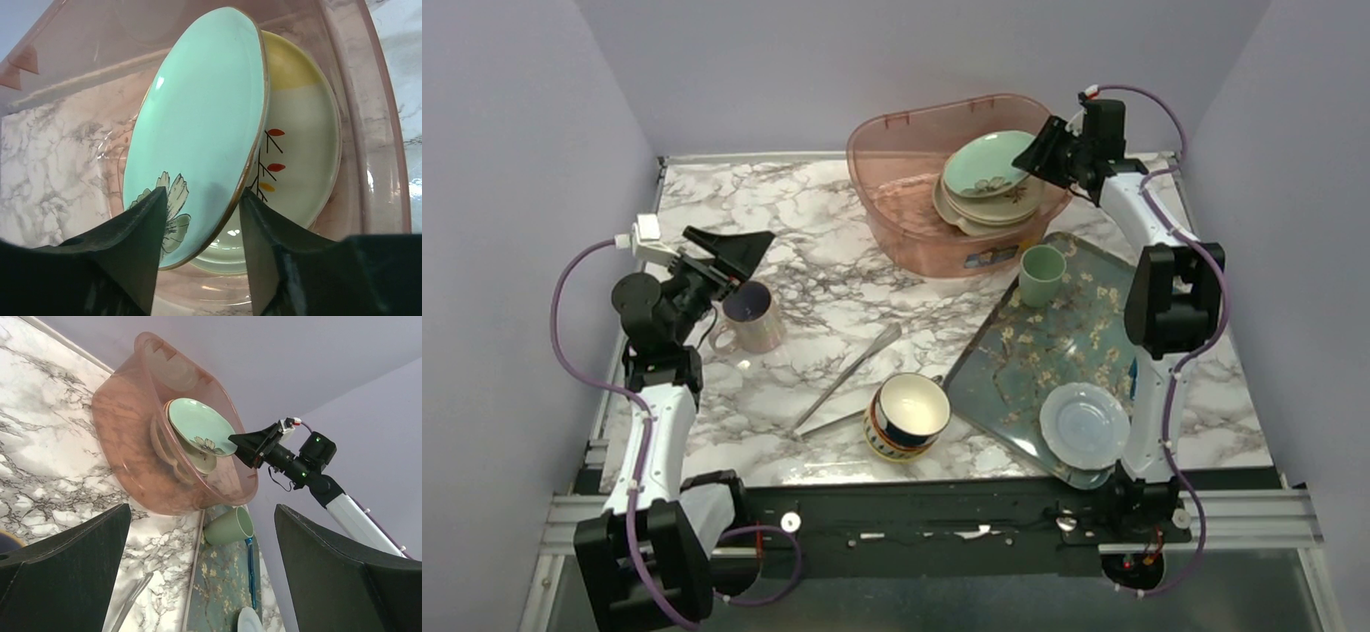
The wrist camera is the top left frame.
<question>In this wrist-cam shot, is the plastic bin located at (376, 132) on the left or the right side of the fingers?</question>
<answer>Right.</answer>
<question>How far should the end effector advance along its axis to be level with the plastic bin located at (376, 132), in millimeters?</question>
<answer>77 millimeters.</answer>
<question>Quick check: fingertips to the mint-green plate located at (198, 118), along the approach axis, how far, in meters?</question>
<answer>0.060 meters.</answer>
